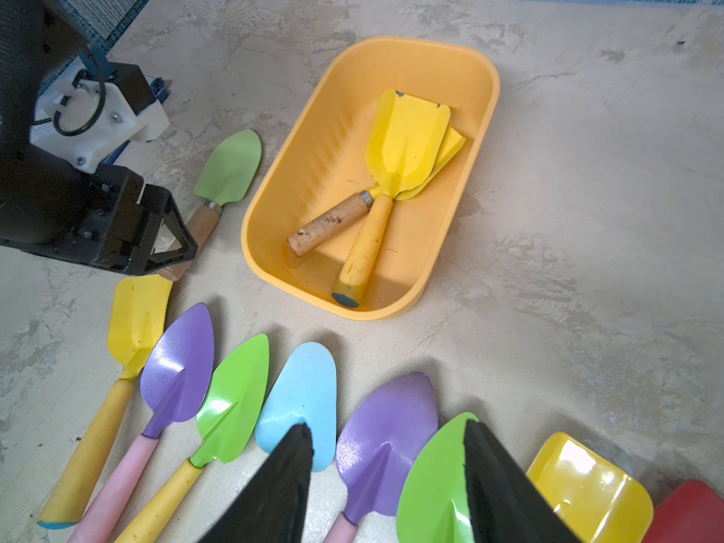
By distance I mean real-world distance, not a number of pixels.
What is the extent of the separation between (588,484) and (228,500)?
0.275 metres

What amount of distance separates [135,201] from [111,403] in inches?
7.17

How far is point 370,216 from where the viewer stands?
284mm

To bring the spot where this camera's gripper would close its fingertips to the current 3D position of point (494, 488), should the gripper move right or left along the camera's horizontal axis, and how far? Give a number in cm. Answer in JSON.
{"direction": "right", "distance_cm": 2.3}

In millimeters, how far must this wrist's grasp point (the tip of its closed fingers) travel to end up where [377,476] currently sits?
171

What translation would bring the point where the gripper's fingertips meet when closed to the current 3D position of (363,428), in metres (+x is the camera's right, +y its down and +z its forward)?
(-0.006, 0.068, 0.153)

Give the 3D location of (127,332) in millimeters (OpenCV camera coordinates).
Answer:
(-239, 59, 335)

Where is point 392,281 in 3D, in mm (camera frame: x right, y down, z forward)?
(31, 9, 285)

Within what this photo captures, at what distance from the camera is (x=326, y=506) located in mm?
244

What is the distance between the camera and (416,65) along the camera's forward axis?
0.974 ft

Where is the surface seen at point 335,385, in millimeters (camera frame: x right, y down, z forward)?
(-20, 89, 260)

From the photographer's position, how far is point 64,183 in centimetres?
20.7

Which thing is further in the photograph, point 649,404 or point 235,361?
point 235,361

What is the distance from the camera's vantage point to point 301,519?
0.089 m

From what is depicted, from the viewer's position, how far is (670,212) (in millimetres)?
242

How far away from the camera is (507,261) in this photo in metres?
0.265

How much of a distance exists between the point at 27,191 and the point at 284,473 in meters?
0.221

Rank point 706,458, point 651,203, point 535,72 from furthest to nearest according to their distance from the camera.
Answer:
point 535,72, point 651,203, point 706,458

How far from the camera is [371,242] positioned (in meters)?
0.274

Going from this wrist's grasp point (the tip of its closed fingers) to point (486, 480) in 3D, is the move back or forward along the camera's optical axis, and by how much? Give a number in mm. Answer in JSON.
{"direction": "back", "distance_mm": 21}

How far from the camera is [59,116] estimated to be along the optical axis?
0.694ft

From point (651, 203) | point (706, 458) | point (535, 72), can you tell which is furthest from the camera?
point (535, 72)

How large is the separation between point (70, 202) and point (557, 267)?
362mm

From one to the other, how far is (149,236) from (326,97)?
0.196m

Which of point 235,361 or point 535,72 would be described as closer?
point 235,361

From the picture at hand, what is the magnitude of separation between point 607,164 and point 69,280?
1.993ft

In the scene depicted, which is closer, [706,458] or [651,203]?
[706,458]
